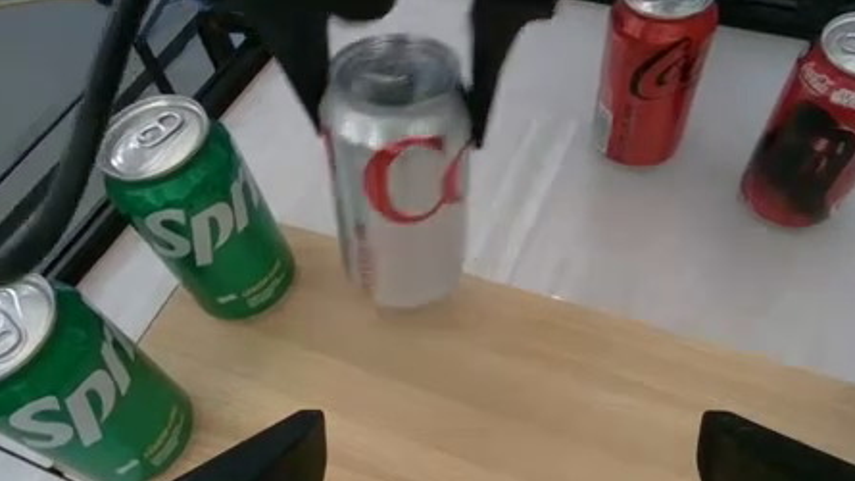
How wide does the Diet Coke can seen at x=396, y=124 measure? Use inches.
2.4 inches

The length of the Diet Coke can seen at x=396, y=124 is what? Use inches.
5.3 inches

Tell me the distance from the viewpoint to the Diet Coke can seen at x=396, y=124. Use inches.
9.8 inches

